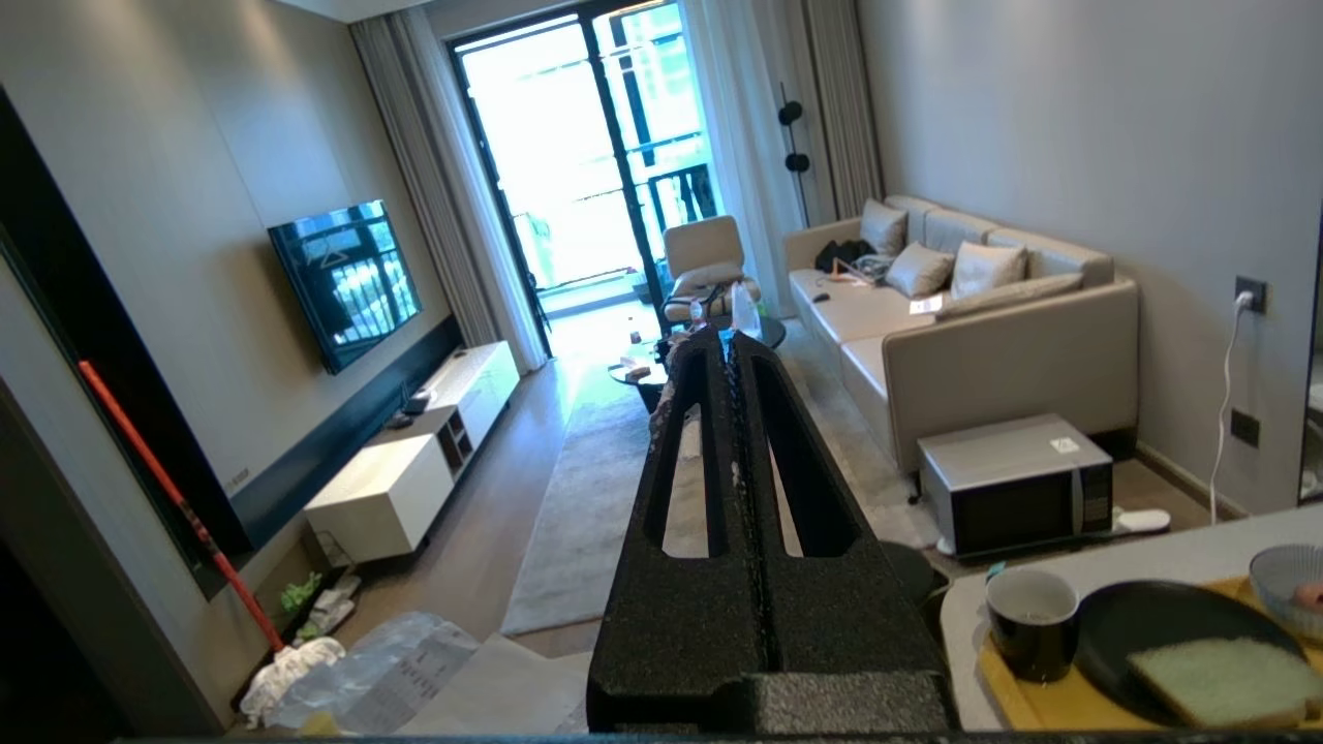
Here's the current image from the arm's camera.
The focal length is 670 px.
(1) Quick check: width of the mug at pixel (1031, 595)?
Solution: about 8.5 centimeters
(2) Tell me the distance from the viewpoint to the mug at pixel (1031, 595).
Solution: about 75.4 centimeters
